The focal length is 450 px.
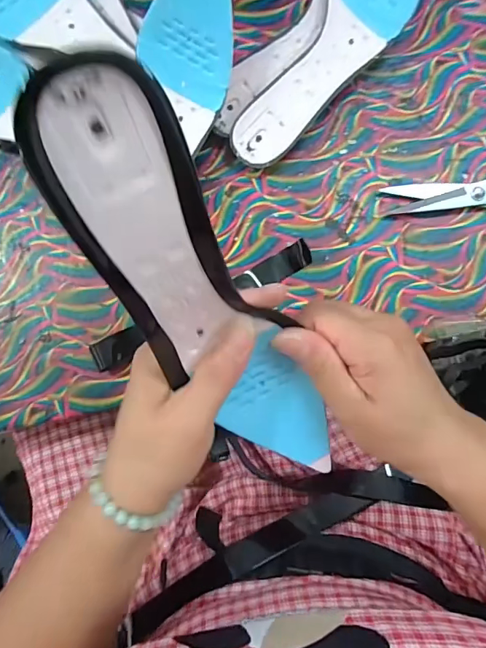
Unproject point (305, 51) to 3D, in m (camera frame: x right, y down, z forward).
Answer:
(0.053, -0.231, 0.369)

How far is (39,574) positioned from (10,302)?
21.9 cm

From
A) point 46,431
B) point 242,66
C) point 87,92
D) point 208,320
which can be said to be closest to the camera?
point 87,92

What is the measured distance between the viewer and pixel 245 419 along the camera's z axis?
10.71 inches

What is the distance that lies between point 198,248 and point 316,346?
0.09 meters

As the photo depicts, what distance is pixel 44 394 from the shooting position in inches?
14.90

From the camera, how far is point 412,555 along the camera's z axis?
38.9cm

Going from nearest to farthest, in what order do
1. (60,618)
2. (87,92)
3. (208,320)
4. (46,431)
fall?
1. (87,92)
2. (208,320)
3. (60,618)
4. (46,431)

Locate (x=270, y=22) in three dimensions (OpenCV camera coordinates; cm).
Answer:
(2.5, -28.0, 40.2)

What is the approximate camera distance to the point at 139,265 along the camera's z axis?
17.7 cm

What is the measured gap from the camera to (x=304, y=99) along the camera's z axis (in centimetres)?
36.9

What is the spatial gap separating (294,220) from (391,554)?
0.29 meters

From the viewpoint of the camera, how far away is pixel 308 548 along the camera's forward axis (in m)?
0.39

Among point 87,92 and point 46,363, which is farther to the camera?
point 46,363

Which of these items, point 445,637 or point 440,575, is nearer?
point 445,637

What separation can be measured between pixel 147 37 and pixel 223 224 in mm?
155

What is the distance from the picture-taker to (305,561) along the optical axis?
382mm

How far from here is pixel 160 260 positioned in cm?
18.1

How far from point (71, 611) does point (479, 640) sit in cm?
22.0

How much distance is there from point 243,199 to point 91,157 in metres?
0.25

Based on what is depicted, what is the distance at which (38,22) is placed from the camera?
1.184 feet

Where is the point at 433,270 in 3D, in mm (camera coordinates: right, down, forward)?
(159, -46, 380)

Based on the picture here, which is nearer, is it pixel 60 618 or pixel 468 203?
pixel 60 618
